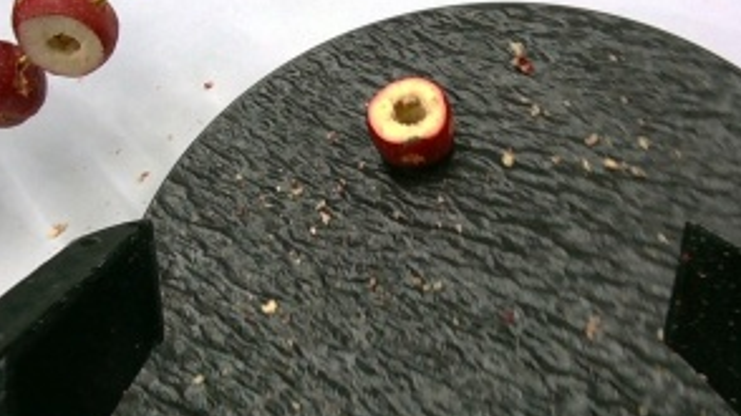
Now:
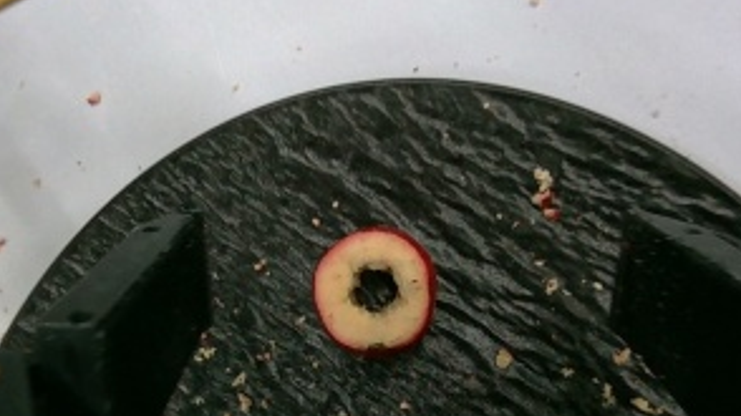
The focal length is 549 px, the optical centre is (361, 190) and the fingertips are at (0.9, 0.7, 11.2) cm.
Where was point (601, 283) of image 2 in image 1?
[571, 101]
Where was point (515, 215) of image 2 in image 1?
[502, 77]
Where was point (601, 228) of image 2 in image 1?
[565, 69]
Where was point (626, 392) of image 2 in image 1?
[599, 161]
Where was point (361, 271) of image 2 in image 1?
[398, 103]
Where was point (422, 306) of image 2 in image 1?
[441, 112]
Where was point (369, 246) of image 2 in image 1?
[402, 86]
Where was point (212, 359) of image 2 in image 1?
[300, 195]
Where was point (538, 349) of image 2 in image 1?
[531, 149]
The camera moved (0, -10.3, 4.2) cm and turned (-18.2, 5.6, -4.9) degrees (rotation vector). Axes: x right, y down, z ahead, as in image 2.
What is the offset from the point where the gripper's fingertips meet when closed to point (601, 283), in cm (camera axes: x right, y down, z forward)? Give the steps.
Match in image 1: (571, 101)
Lens distortion: small
With the camera's turn undone = (571, 101) rotated by (18.2, -5.6, 4.9) degrees = (544, -69)
Disparity in y = -69 - 283 = -352 px
Pixels from centre = -69 - 190 = -259 px
Depth = (focal length * move down - pixels from centre * move ahead) / disparity = (549 * (-10.3) - (-259) * 4.2) / (-352) = (-5654.7 - (-1087.8)) / (-352) = -4566.9 / (-352) = 13.0 cm
Right of the camera = (x - centre x) * depth / focal length = (601 - 361) * 13.0 / 549 = 5.7 cm
Down from the camera = (y - centre y) * depth / focal length = (283 - 190) * 13.0 / 549 = 2.2 cm
From the fingertips = (right, down, depth) - fingertips = (5.7, 2.2, 13.0) - (0.9, 0.7, 11.2) = (4.8, 1.5, 1.8) cm
If I closed now, would that point be between the fingertips? no
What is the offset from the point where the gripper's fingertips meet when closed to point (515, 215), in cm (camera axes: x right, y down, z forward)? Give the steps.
Match in image 1: (502, 77)
Lens distortion: small
With the camera's turn undone = (502, 77) rotated by (18.2, -5.6, 4.9) degrees = (477, -107)
Disparity in y = -107 - 215 = -322 px
Pixels from centre = -107 - 190 = -297 px
Depth = (focal length * move down - pixels from centre * move ahead) / disparity = (549 * (-10.3) - (-297) * 4.2) / (-322) = (-5654.7 - (-1247.4)) / (-322) = -4407.3 / (-322) = 13.7 cm
Right of the camera = (x - centre x) * depth / focal length = (515 - 361) * 13.7 / 549 = 3.8 cm
Down from the camera = (y - centre y) * depth / focal length = (215 - 190) * 13.7 / 549 = 0.6 cm
From the fingertips = (right, down, depth) - fingertips = (3.8, 0.6, 13.7) - (0.9, 0.7, 11.2) = (2.9, -0.1, 2.5) cm
If I closed now, would that point be between the fingertips? no
